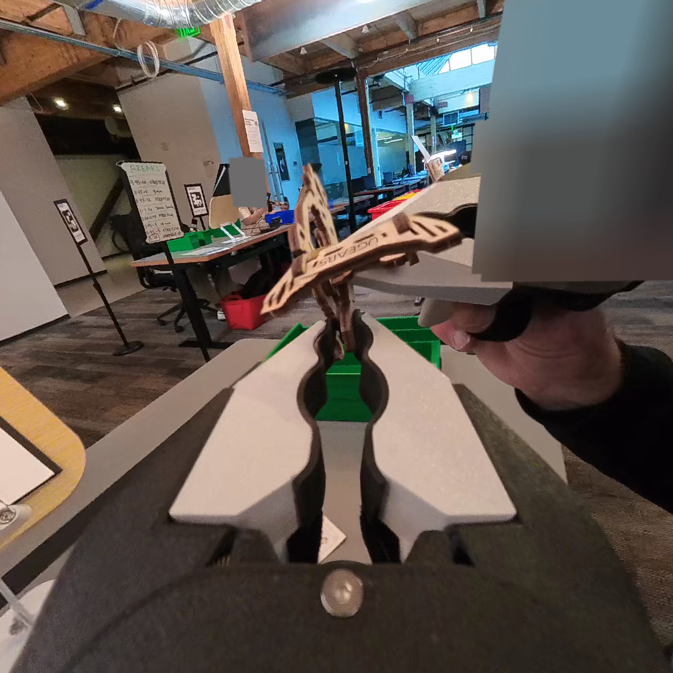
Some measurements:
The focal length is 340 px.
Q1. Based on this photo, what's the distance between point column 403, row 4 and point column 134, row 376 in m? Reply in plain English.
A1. Best guess: 4.13 m.

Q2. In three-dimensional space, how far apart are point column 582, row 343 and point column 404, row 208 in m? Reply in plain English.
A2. About 0.13 m, straight-line.

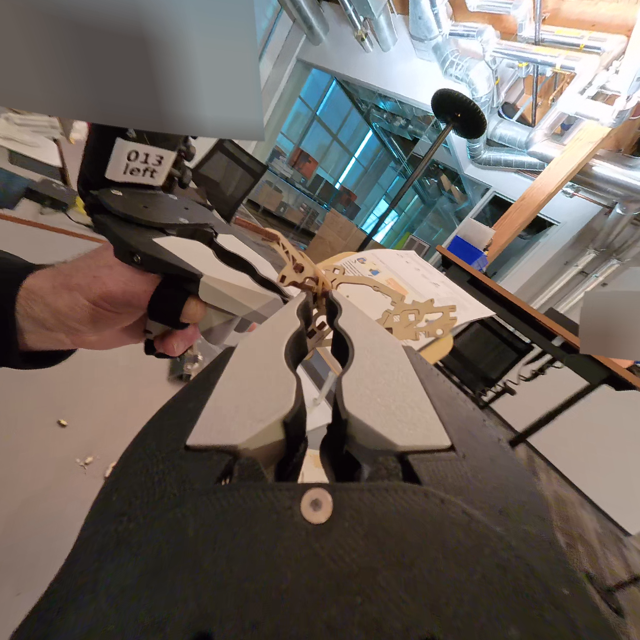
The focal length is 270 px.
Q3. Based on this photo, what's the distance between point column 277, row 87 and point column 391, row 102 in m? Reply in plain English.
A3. Best guess: 1.85 m.

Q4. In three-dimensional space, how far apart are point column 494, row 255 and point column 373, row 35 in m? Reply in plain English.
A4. About 3.27 m, straight-line.

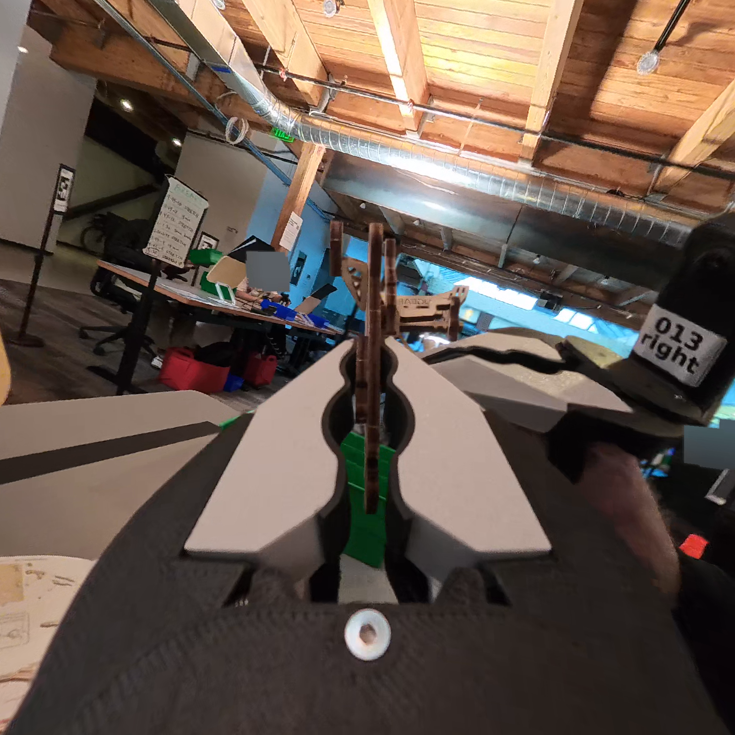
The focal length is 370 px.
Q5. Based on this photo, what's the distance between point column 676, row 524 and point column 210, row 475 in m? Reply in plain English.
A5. Best guess: 2.83 m.

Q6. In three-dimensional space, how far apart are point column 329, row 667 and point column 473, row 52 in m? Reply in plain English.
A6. About 4.31 m, straight-line.

